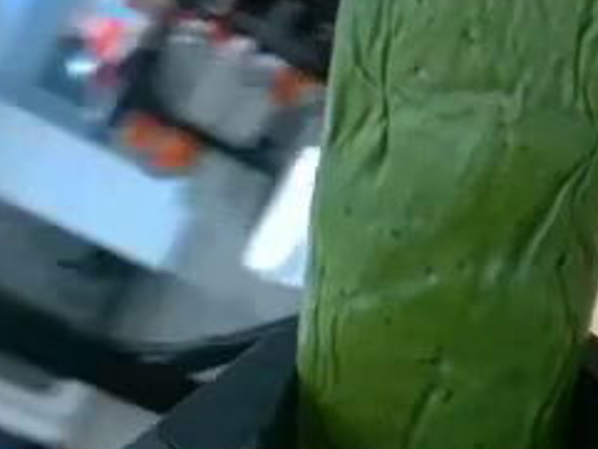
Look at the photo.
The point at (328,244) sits 8.9 cm from the camera.
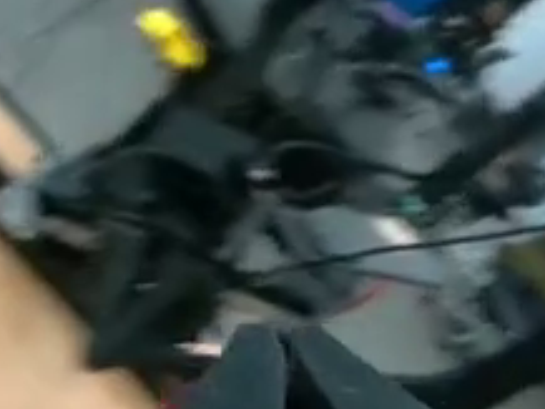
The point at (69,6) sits 351.4 cm from the camera.
